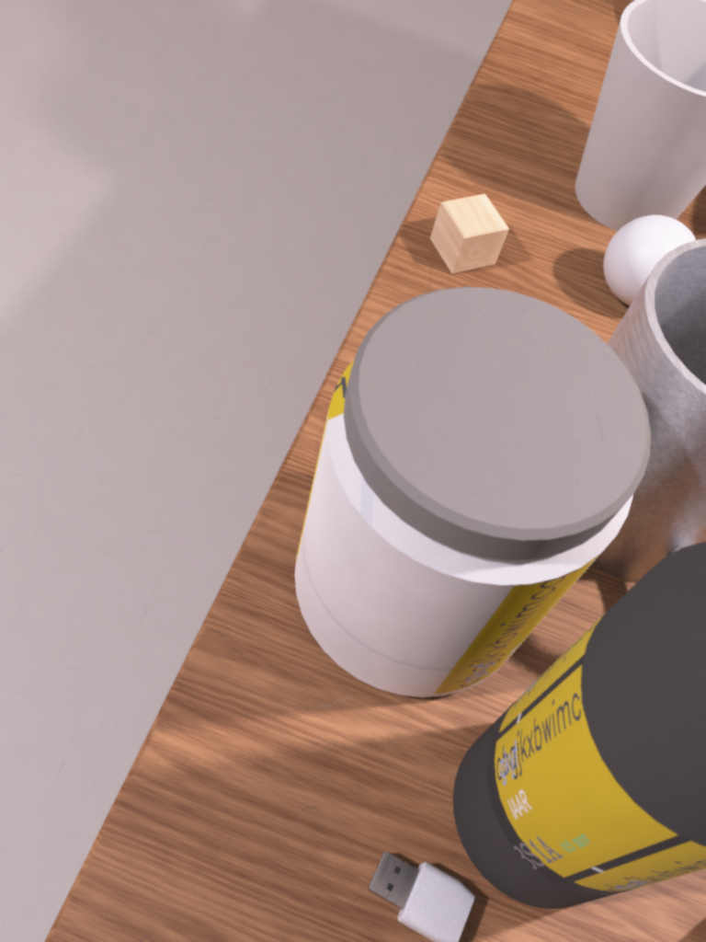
What is the true 3D distance from the plug located at (423, 897) to the jar located at (463, 486)? [centimetres]
It comes to 13.5 centimetres.
Work out how far the plug located at (423, 897) is from the camera's viewpoint. [centimetres]
The camera is 26.3 centimetres from the plug located at (423, 897).
What's the distance from my viewpoint to the jar located at (463, 486)? [centimetres]
21.1 centimetres or so.
